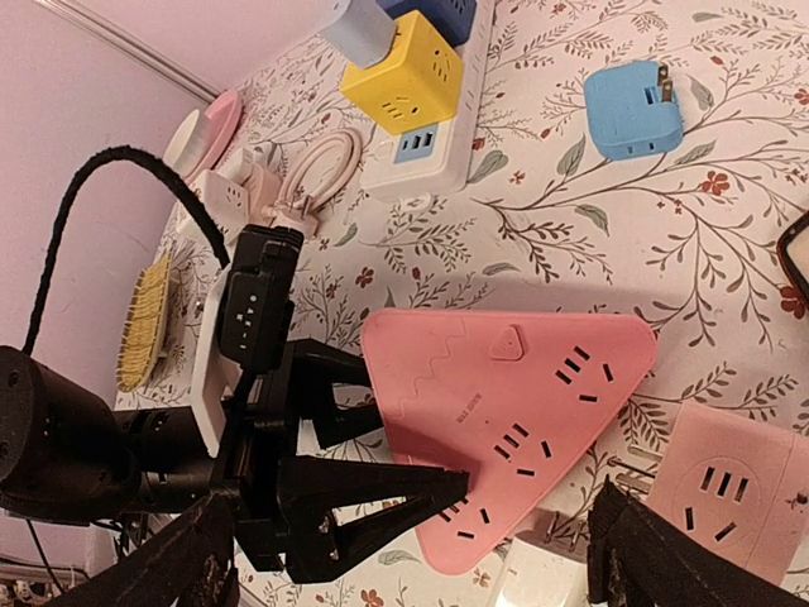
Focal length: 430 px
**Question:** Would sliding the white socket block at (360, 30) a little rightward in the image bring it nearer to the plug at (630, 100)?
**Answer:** Yes

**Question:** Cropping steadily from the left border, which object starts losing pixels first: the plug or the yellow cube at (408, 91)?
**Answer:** The yellow cube

